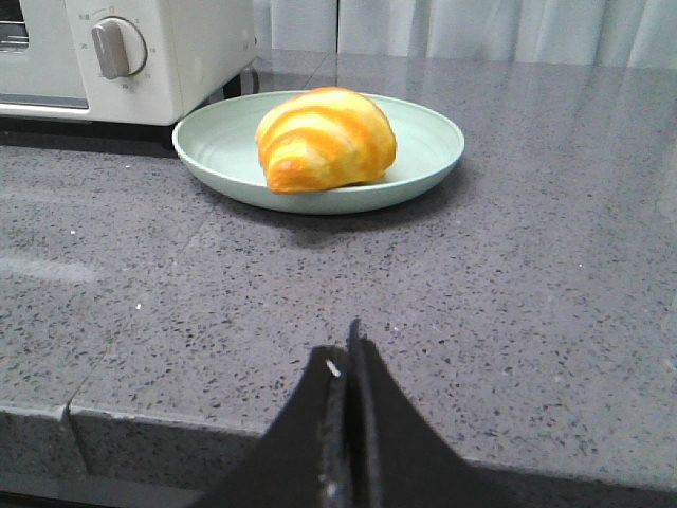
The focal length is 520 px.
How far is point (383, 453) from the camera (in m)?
0.072
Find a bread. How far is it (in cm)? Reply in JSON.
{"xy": [328, 138], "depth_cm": 26.8}
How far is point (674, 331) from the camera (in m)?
0.229
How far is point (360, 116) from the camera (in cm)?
28.8
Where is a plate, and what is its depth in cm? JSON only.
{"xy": [213, 140], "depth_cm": 37.7}
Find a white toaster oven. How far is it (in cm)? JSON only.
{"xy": [107, 60], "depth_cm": 32.6}
